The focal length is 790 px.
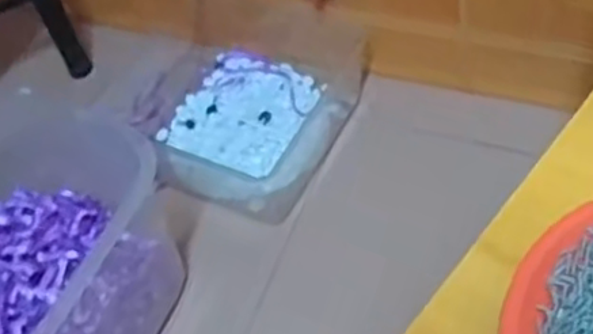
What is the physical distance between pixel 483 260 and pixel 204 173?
74.9cm

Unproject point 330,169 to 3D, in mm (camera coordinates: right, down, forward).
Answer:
(52, 3, 1200)

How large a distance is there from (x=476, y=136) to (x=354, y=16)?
31.6 cm

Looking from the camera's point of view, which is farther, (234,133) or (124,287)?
(234,133)

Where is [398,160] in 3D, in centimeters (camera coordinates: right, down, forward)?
(17.0, -1.0, 131.2)

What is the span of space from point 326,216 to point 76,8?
1.833ft

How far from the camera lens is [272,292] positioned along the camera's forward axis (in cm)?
108.9

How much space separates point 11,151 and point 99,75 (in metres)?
0.216

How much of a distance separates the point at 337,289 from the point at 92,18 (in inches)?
24.44

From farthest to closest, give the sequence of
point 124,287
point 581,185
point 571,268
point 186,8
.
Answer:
point 186,8 → point 124,287 → point 581,185 → point 571,268

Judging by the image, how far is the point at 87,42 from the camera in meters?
1.400

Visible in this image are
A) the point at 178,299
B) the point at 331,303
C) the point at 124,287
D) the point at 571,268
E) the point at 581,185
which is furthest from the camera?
the point at 331,303

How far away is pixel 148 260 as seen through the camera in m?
1.024

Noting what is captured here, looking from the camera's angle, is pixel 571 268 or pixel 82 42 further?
pixel 82 42

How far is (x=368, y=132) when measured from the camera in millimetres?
1271

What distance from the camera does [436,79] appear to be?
125.2cm

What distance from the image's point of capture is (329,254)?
1.207 meters

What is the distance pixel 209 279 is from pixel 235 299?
0.051 metres

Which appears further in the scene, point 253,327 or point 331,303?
point 331,303

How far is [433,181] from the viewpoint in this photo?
52.62 inches

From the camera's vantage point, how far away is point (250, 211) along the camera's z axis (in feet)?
3.777

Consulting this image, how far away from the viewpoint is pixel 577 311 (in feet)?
1.365

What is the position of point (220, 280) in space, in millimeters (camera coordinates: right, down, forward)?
(-101, 153, 1110)
